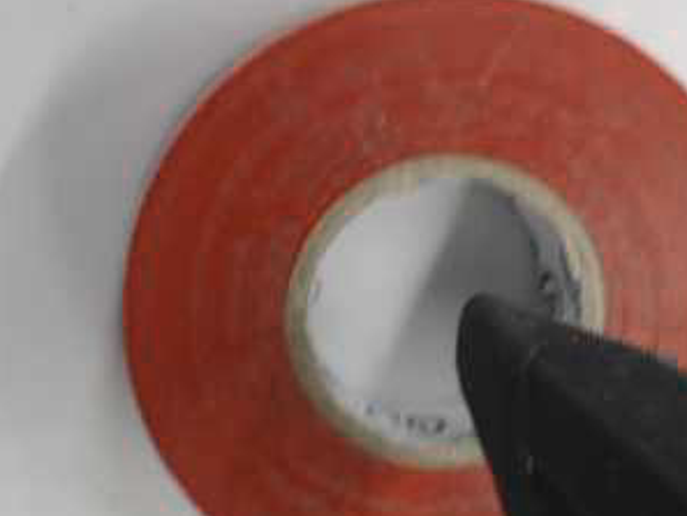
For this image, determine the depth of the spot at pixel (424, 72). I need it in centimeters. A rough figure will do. 16 cm.
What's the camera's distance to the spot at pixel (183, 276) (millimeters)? 164 mm.
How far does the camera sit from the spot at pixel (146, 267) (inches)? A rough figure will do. 6 in.
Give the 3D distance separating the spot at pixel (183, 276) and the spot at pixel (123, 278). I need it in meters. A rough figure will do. 0.02 m.
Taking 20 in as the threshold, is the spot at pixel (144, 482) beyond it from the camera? No.
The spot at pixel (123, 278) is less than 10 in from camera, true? Yes.
